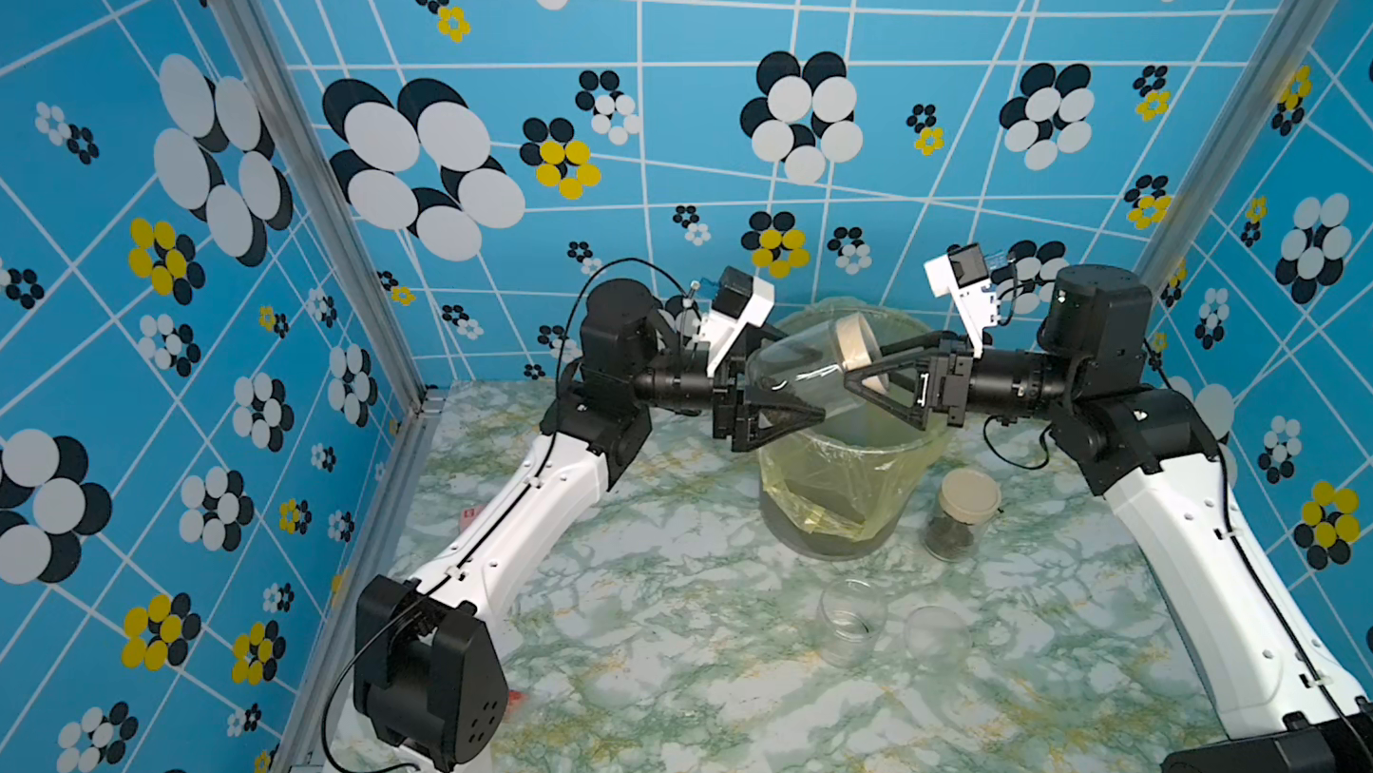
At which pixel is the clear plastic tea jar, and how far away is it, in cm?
(851, 610), 96.1 cm
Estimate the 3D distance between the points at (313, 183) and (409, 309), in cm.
23.9
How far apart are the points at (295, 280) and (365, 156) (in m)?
0.191
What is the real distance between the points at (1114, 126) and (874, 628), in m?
0.729
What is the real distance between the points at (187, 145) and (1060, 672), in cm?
119.6
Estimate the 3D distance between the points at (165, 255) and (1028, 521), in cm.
114.0
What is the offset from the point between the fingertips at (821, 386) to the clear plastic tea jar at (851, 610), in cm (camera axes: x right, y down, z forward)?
9.2, 27.8, 30.4
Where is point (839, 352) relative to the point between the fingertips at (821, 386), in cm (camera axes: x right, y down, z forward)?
0.7, -2.4, -5.3
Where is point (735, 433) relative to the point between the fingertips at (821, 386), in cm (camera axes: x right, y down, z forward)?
-8.2, 4.5, -3.5
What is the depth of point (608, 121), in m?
0.911
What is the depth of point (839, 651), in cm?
91.9
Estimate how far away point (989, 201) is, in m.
0.993
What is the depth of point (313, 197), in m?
0.944
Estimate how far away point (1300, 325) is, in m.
0.820
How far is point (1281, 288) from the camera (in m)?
0.843
